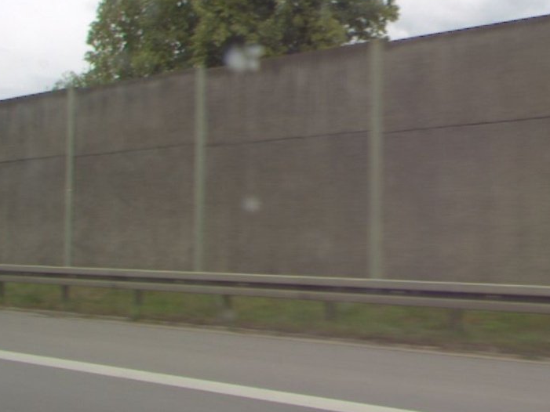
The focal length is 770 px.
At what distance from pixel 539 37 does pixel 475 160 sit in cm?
191

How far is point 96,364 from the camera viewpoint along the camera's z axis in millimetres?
8590

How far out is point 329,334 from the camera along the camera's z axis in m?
10.2

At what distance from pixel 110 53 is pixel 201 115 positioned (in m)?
23.8

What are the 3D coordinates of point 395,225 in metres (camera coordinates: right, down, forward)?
(1.88, 0.29, 11.88)

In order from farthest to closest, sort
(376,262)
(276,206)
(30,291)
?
1. (30,291)
2. (276,206)
3. (376,262)

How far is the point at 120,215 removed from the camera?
648 inches

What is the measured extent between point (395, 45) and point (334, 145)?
1.89 meters

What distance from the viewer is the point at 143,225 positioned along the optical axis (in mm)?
15972

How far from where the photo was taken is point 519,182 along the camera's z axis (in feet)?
34.4

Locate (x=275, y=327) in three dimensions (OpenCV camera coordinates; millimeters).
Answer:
(41, 1621, 10936)

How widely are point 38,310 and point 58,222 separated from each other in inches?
141

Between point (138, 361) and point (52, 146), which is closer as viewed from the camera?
point (138, 361)

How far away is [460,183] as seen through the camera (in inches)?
438

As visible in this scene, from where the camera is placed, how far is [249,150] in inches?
553

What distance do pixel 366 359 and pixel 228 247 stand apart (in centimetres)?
644

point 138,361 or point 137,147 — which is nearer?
point 138,361

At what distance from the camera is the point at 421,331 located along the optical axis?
942 cm

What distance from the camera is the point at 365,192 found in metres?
12.3

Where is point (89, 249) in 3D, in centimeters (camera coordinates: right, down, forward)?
(-371, 87, 1706)

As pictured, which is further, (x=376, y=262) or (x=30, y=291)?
(x=30, y=291)

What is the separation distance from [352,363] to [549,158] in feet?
14.0

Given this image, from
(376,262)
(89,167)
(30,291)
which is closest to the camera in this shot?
(376,262)
